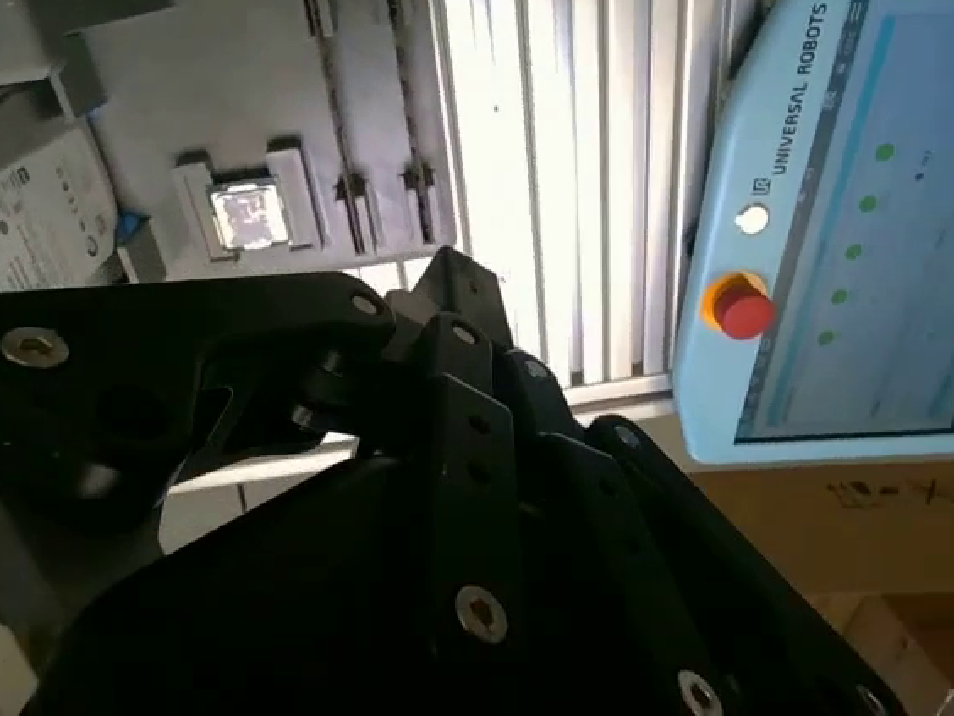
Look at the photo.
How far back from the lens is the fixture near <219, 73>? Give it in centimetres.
31.8 centimetres.
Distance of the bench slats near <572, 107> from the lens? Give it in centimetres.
34.8 centimetres.
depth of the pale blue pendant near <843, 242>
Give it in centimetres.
36.4 centimetres.
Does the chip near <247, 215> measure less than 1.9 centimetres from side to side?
Nope.
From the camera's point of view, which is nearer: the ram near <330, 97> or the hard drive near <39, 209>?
The hard drive.
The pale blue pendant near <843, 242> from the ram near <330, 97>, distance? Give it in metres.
0.286 metres.
